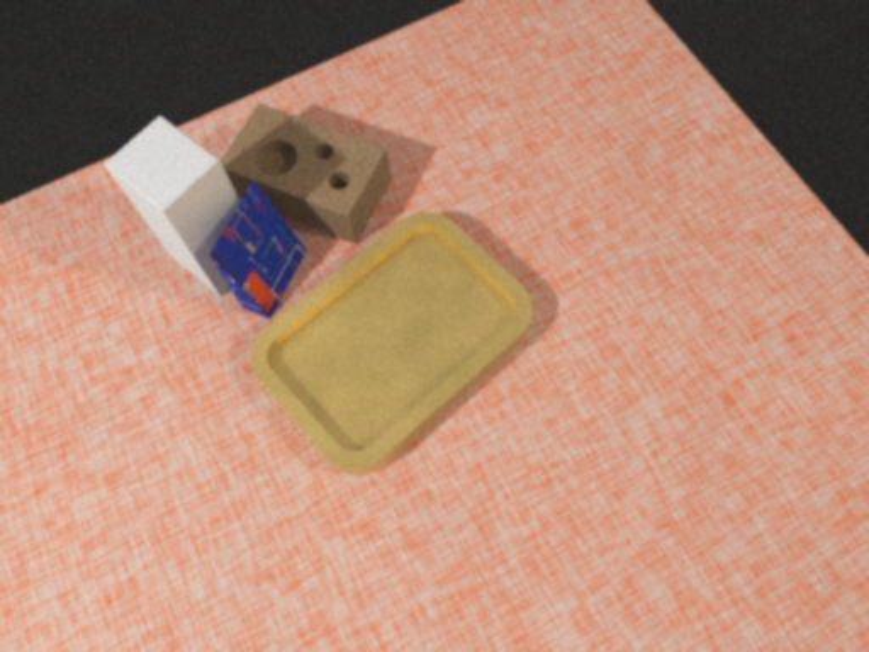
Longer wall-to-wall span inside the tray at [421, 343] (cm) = 12.2
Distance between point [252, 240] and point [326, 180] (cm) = 5.7
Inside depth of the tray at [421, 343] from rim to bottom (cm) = 0.8
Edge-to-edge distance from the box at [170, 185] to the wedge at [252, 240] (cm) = 0.4
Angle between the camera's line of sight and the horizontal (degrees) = 67
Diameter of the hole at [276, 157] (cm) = 2.4
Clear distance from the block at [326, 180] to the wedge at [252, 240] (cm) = 1.5
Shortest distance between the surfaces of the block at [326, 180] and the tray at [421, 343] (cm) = 1.4
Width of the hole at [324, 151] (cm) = 1.1
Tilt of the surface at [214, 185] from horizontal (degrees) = 90
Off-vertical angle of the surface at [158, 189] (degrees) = 90
